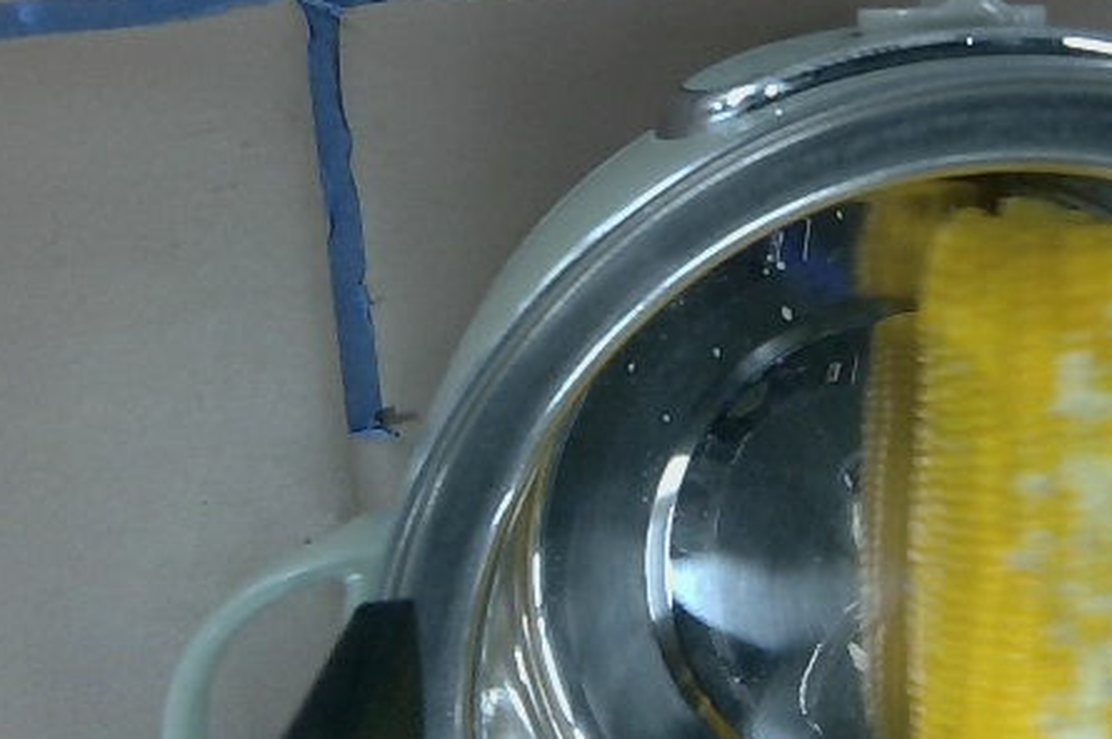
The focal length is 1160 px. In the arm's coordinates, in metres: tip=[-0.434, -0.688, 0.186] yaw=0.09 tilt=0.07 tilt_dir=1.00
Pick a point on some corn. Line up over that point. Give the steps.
Corn: at (1008, 455)
Spot straight below the gripper: (703, 418)
Gap right in the image ≈ 0.057 m
Gap up in the image ≈ 0.005 m (measured parallel to the ground, though from here the point appears below the landing spot)
Image right, in the arm's axes = (cos(yaw), sin(yaw)) = (cos(0.09), sin(0.09)) = (0.996, 0.090)
Image up, in the arm's axes = (-sin(yaw), cos(yaw)) = (-0.090, 0.996)
Move = gap right * image right + gap up * image up = 0.057 * (0.996, 0.090) + 0.005 * (-0.090, 0.996) = (0.056, 0.010) m
Target = tip + move = (-0.434, -0.688) + (0.056, 0.010) = (-0.378, -0.678) m
Length of the move = sqrt(0.056^2 + 0.010^2) = 0.057 m
Already lined up (within 0.02 m)? 0.057 >= 0.02, so no
